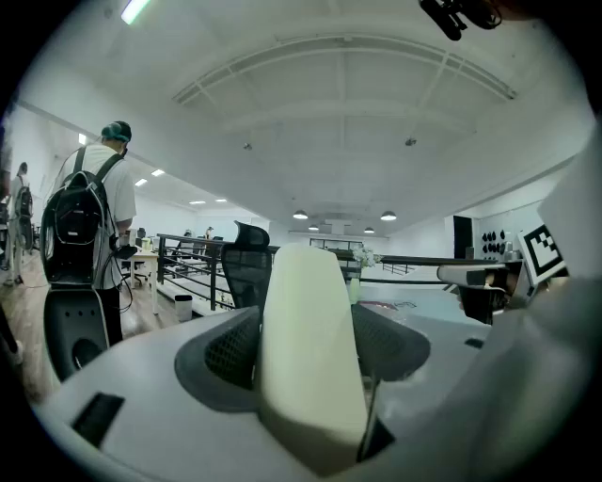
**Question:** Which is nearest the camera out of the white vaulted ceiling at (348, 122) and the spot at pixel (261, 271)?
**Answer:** The spot at pixel (261, 271)

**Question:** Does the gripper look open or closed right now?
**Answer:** I can't tell for sure, because the gripper's jaws aren't clearly visible in this view.

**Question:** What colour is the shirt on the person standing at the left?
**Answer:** The person's shirt is white.

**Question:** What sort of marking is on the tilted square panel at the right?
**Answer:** A black and white blocky marker pattern

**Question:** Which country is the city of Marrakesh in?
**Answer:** Morocco

